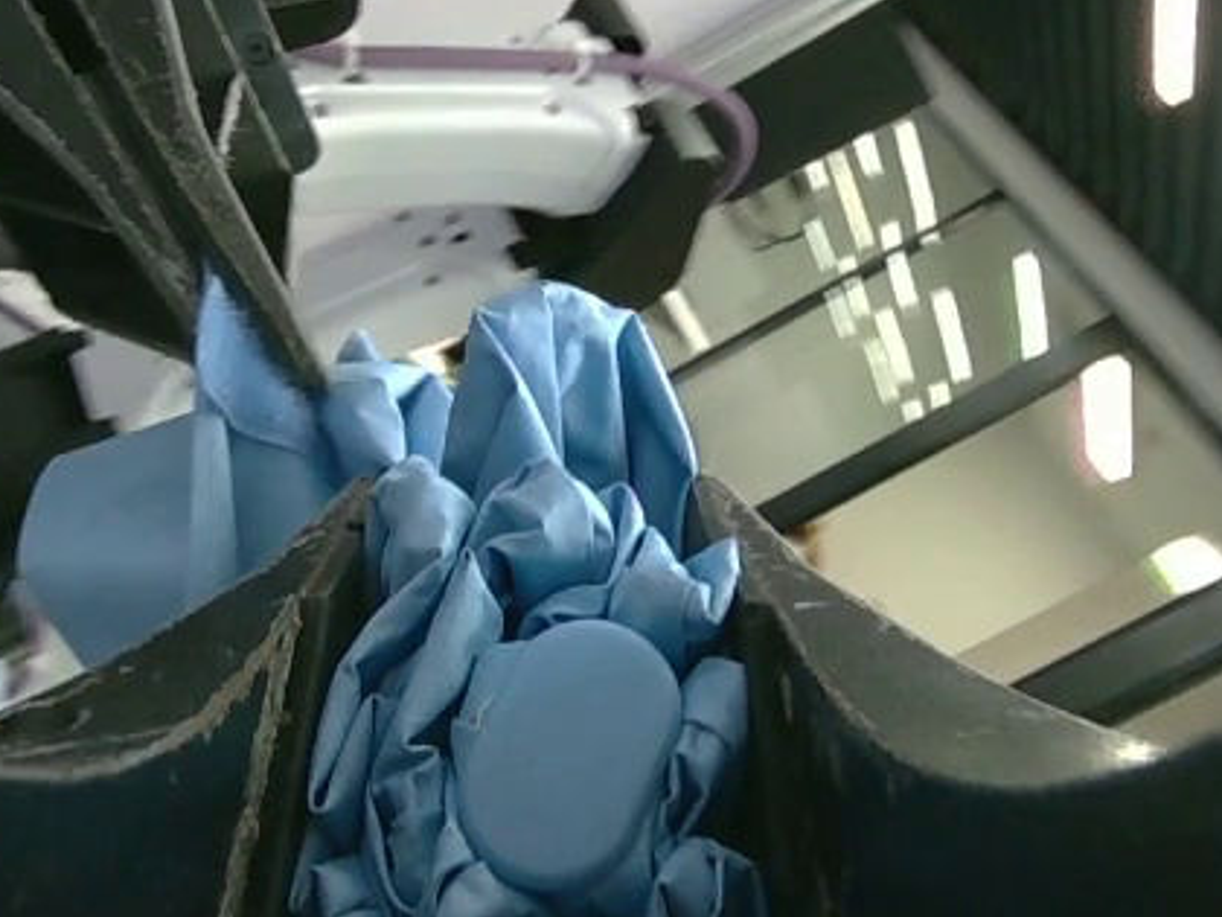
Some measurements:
The round blue cap width? Answer: 17 millimeters.
How far away does the round blue cap sit from the point where this was shot? Answer: 93 millimeters.
